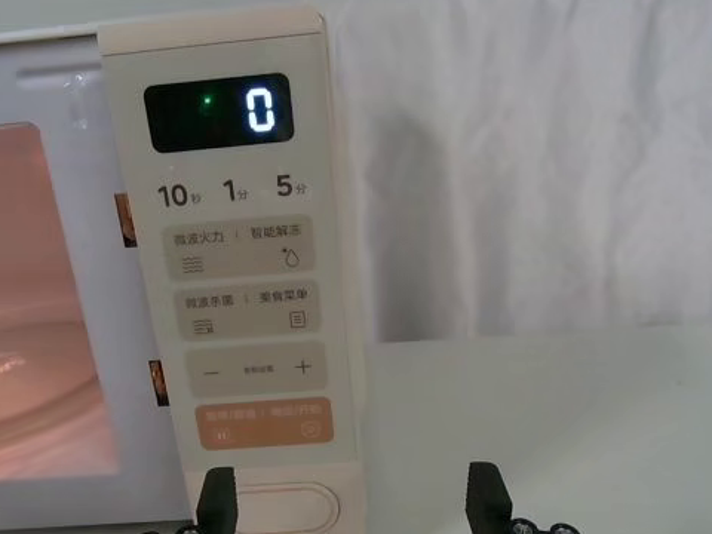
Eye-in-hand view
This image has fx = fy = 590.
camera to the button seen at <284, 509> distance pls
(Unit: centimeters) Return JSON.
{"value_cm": 26.3}
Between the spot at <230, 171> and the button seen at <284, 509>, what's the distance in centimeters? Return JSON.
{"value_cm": 15.5}
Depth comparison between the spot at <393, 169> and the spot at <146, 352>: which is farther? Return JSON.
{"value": "spot at <393, 169>"}
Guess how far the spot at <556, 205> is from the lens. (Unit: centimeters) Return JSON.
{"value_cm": 57.2}
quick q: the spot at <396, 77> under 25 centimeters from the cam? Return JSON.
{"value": false}
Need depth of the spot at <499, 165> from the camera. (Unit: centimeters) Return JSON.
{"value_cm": 56.1}
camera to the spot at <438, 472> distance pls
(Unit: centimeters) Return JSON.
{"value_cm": 34.8}
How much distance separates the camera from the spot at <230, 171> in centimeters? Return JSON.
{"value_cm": 21.6}
